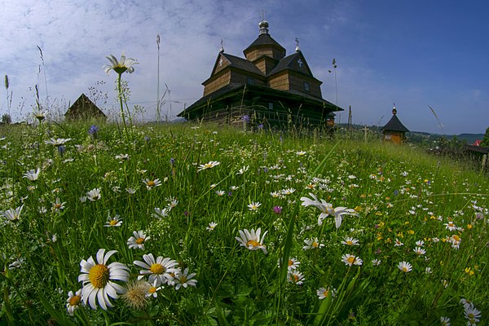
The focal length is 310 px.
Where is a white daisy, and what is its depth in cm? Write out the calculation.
Position in the image: (102, 279)
Endpoints: (94, 308), (108, 251)
Span in pixels = √((108 − 94)² + (308 − 251)²) = 59 px
Actual span ≈ 4.8 cm
Depth = focal length × actual span ÷ span in pixels = 310 × 4.8 ÷ 59 = 25.2 cm
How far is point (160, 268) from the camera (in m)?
0.259
